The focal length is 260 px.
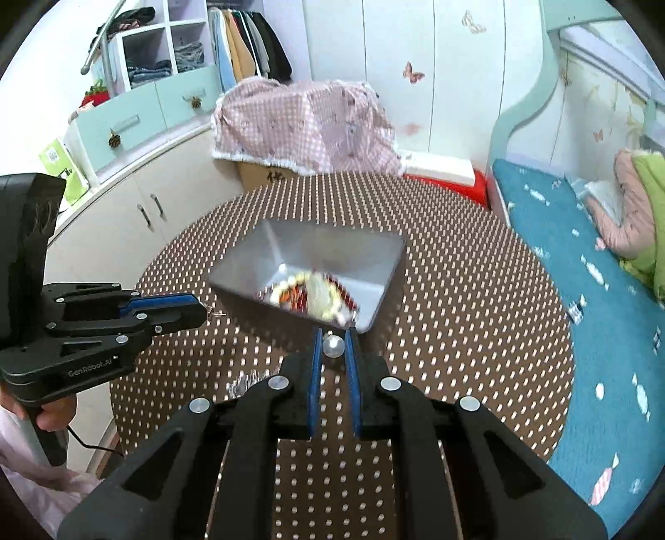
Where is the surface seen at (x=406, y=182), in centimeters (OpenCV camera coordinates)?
(13.3, -15.7, 42.7)

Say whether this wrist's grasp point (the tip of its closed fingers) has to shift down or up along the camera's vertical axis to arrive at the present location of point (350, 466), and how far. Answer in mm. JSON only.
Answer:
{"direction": "down", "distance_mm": 104}

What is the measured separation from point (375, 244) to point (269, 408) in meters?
0.170

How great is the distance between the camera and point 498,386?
0.169 meters

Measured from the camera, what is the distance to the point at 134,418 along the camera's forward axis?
0.164 m

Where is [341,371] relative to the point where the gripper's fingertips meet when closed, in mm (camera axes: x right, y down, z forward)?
(7, 48, 74)

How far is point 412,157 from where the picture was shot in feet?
4.297

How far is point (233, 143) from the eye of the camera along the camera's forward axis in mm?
994

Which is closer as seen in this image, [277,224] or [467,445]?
[467,445]

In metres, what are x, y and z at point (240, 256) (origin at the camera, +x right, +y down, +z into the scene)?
(-0.086, -0.014, 0.230)

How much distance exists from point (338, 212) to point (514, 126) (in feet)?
4.601

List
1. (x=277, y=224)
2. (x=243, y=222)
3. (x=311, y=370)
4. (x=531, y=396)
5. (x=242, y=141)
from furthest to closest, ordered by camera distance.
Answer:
(x=242, y=141), (x=243, y=222), (x=277, y=224), (x=531, y=396), (x=311, y=370)

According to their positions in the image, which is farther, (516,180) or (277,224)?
(516,180)

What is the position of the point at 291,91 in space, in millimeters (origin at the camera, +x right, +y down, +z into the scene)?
(-166, -732, 852)

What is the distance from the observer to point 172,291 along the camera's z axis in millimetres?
285

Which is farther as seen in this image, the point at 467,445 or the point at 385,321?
the point at 385,321

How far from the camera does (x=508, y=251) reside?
28.1 cm

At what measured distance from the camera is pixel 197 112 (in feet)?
2.914

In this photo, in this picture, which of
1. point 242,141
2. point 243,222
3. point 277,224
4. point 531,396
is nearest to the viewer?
point 531,396

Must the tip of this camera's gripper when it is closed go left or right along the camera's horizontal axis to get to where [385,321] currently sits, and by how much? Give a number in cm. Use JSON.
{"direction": "right", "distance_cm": 3.7}

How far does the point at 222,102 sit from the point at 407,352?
1.199 meters

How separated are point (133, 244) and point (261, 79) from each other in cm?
101.8

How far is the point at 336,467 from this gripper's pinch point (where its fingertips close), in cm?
10.6

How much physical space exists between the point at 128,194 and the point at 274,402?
0.973 m

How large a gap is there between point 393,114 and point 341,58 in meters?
0.471

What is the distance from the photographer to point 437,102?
1.144 meters

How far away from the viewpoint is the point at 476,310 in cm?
22.8
